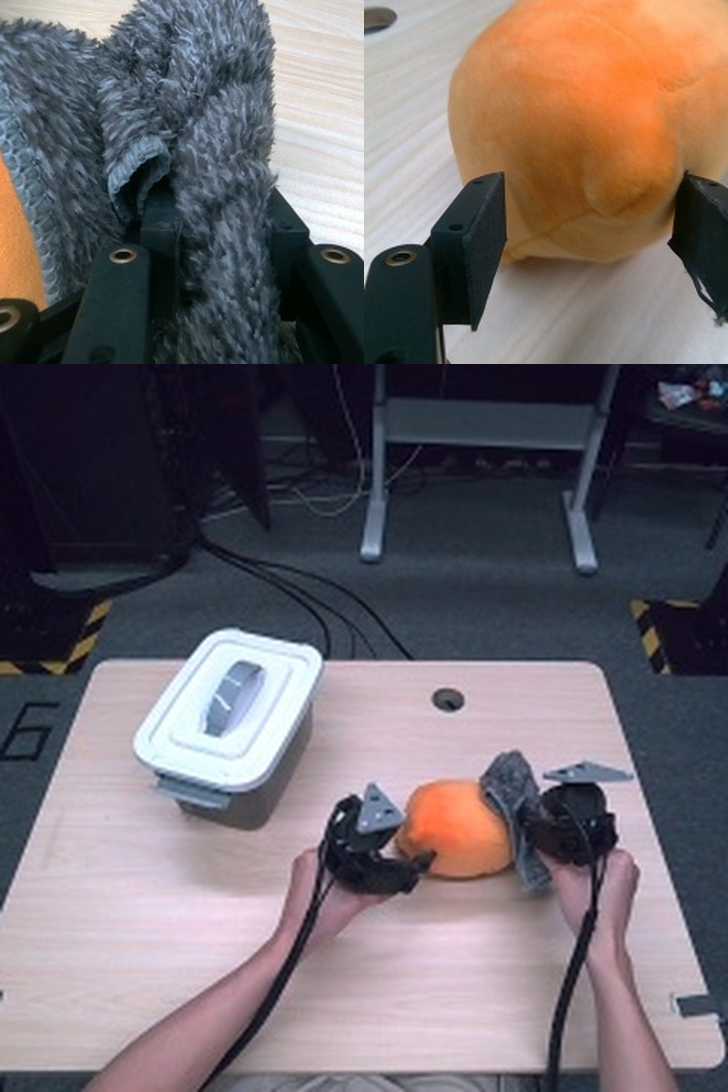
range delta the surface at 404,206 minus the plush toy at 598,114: 10 cm
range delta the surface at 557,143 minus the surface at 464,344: -4 cm
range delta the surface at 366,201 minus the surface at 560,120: 9 cm
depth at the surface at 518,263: 16 cm
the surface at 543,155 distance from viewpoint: 9 cm
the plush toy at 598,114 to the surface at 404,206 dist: 14 cm
